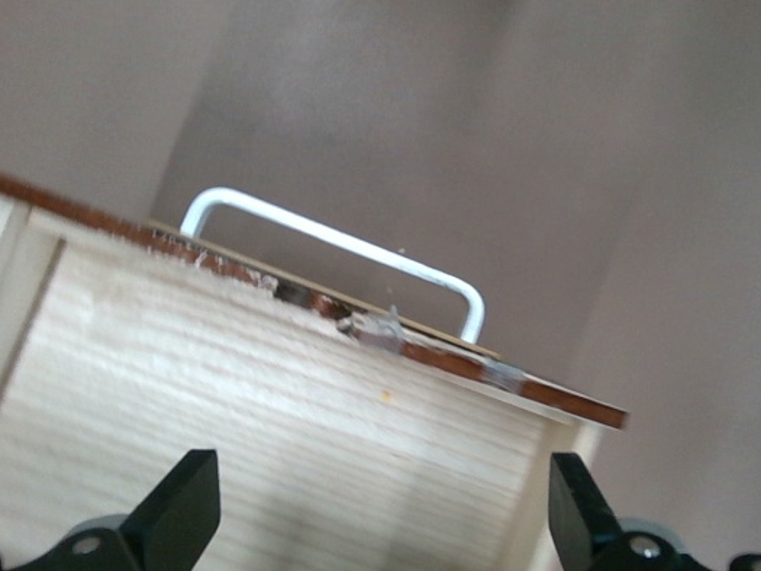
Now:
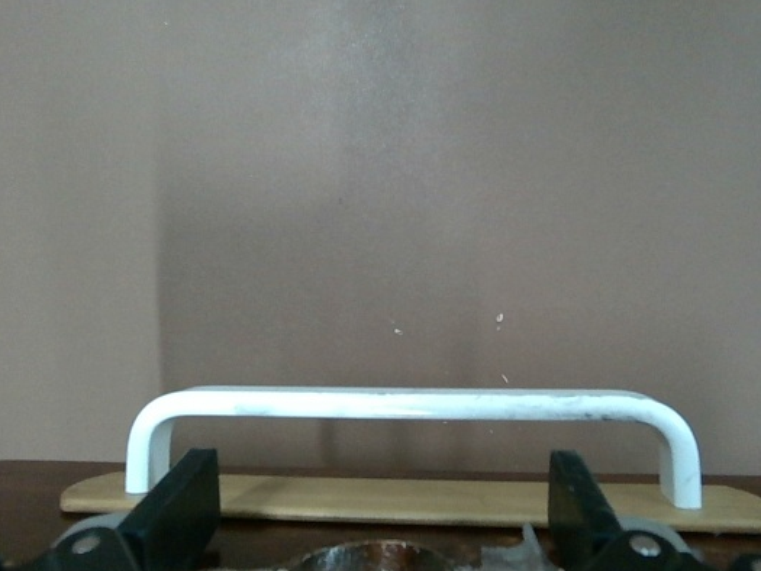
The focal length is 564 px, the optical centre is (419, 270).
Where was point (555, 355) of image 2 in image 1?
[427, 288]
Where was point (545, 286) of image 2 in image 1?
[438, 242]
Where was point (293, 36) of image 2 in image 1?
[341, 17]
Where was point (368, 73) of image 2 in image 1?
[381, 62]
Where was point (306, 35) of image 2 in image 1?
[350, 20]
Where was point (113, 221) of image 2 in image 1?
[164, 82]
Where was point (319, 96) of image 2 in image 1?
[343, 62]
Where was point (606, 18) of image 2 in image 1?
[537, 95]
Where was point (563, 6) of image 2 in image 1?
[515, 77]
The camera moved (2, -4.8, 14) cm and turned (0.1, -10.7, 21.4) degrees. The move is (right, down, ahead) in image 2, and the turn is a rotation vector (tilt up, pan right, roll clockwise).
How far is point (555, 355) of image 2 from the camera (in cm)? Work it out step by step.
Same point in image 1: (427, 288)
Lens distortion: small
With the camera's turn undone = (427, 288) rotated by (-0.1, 10.7, -21.4) degrees = (538, 265)
Parallax in y = 265 − 355 = -90 px
Pixels from centre = 265 − 270 = -5 px
Depth = (focal length × move down − pixels from centre × move ahead) ÷ parallax = (564 × (-4.8) − (-5) × 14) ÷ (-90) = (-2707.2 − (-70)) ÷ (-90) = -2637.2 ÷ (-90) = 29.3 cm
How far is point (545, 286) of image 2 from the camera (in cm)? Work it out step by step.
Same point in image 1: (438, 242)
Lens distortion: small
With the camera's turn undone = (438, 242) rotated by (-0.1, 10.7, -21.4) degrees = (531, 217)
Parallax in y = 217 − 286 = -69 px
Pixels from centre = 217 − 270 = -53 px
Depth = (focal length × move down − pixels from centre × move ahead) ÷ parallax = (564 × (-4.8) − (-53) × 14) ÷ (-69) = (-2707.2 − (-742)) ÷ (-69) = -1965.2 ÷ (-69) = 28.5 cm
